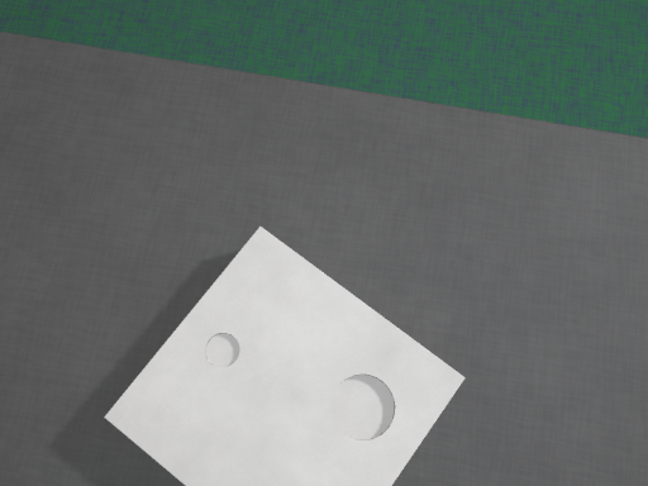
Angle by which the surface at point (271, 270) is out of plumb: 90 deg
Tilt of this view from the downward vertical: 15 deg
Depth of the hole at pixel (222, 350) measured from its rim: 5 mm
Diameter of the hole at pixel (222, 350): 23 mm
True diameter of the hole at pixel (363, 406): 41 mm
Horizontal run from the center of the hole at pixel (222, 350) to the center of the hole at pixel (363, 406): 97 mm
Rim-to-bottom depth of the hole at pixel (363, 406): 8 mm
